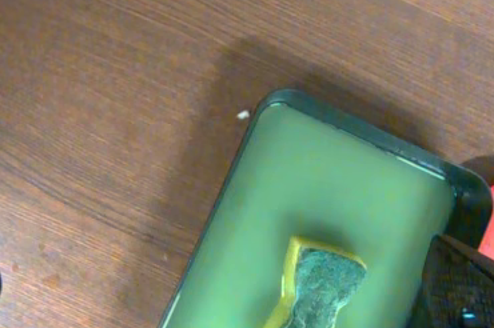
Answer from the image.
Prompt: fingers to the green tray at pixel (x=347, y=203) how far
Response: Straight-line range from the fingertips to the green tray at pixel (x=347, y=203): 277 mm.

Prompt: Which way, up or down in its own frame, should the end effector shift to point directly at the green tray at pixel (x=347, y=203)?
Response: To aim directly at the green tray at pixel (x=347, y=203), the end effector must shift, in its own frame, down.

